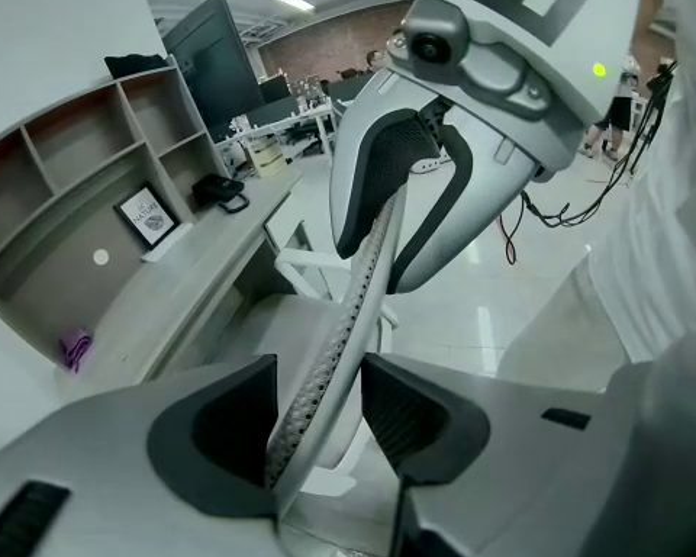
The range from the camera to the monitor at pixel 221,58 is 659mm.
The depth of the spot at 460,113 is 81mm.
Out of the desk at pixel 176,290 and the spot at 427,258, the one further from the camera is the desk at pixel 176,290.
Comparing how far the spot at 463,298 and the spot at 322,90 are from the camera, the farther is the spot at 322,90.
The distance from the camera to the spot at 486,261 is 1154mm.
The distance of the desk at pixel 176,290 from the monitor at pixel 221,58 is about 1189mm.
